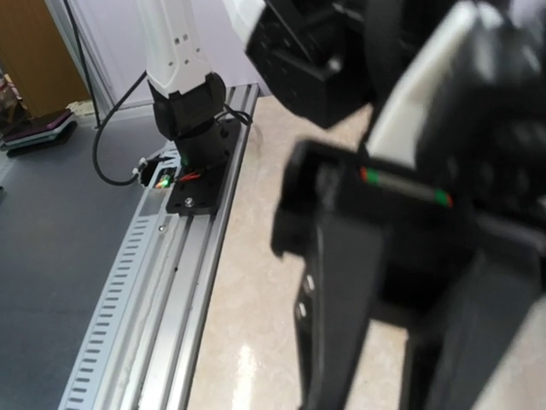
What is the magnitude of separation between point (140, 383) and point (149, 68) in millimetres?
328

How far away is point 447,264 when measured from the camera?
0.12m

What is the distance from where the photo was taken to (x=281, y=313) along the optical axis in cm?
41.0

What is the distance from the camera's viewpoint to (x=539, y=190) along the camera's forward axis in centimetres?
8.4

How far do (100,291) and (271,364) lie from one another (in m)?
0.22

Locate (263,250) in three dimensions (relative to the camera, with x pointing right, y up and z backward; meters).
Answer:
(-0.006, -0.049, -0.472)

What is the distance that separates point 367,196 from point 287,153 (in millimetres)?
468

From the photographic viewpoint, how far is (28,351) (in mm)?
432

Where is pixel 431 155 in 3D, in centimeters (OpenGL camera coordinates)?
(3.5, 1.1, -9.0)

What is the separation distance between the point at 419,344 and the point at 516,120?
95 millimetres

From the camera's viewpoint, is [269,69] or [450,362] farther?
[269,69]

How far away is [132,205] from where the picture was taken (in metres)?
0.57

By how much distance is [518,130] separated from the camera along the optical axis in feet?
0.23

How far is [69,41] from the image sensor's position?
691 mm

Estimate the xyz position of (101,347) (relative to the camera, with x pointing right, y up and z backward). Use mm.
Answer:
(-172, -146, -420)

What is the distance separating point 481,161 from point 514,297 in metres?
0.05

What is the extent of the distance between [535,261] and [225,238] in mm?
405

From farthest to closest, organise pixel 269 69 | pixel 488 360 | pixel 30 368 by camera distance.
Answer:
pixel 30 368
pixel 269 69
pixel 488 360

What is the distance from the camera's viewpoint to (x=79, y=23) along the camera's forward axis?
686 mm

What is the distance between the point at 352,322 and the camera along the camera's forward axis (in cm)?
11.1

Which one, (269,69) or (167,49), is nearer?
(269,69)

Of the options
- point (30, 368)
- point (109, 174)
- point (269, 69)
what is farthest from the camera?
point (109, 174)

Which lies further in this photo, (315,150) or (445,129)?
(315,150)
